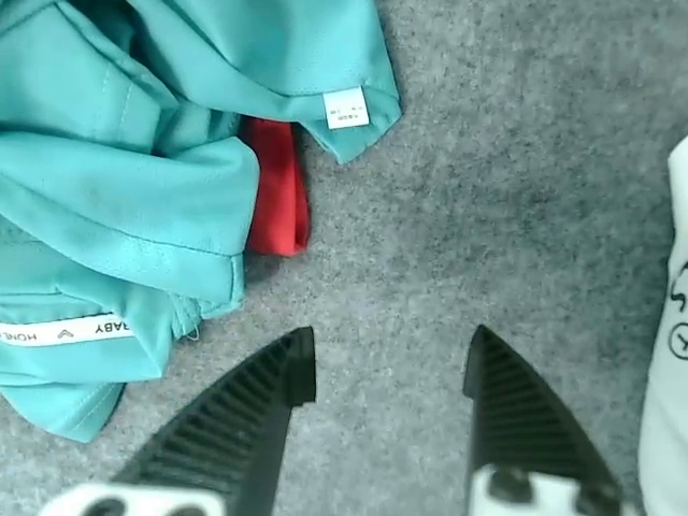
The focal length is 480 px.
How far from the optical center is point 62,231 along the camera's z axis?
14.6cm

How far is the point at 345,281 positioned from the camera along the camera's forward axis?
0.636 feet

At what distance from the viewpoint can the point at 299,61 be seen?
0.528ft

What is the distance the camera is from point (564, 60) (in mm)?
176

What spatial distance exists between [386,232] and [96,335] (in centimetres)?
11.6

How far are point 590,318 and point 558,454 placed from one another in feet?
0.387

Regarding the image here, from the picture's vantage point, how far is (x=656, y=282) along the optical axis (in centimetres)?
18.2

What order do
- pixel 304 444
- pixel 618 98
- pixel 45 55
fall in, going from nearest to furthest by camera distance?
pixel 45 55, pixel 618 98, pixel 304 444

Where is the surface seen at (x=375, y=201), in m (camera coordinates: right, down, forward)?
(0.013, -0.022, 0.189)

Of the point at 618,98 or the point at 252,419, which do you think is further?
the point at 618,98

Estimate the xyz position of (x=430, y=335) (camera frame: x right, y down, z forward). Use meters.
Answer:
(0.035, 0.031, 0.193)

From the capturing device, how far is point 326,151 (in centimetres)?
18.8

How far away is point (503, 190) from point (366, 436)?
0.371 feet

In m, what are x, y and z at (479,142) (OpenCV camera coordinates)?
(0.052, -0.043, 0.182)

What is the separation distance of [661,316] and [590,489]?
0.448ft

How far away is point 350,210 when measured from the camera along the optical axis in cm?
19.0

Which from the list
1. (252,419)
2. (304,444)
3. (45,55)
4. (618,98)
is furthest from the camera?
(304,444)

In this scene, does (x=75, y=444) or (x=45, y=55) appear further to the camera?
(x=75, y=444)

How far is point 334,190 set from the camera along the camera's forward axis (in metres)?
0.190

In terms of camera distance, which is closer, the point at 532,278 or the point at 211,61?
the point at 211,61

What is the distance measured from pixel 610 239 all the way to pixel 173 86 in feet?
0.530

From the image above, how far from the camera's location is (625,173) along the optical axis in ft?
0.586

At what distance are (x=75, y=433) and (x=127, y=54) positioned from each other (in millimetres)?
156
